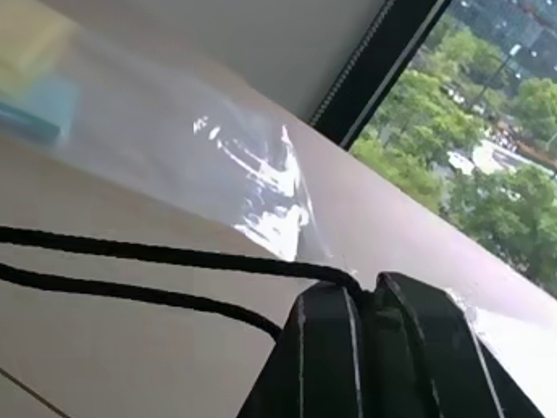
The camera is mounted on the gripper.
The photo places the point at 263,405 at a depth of 2.7 inches.
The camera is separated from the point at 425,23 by 34.8 inches.
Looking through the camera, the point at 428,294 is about 3.3 inches away.
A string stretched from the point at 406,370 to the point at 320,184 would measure 17.0 inches.
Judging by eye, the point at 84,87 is 15.4 inches from the camera.
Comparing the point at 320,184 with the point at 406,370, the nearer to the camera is the point at 406,370.
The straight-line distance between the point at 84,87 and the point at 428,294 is 13.7 inches.
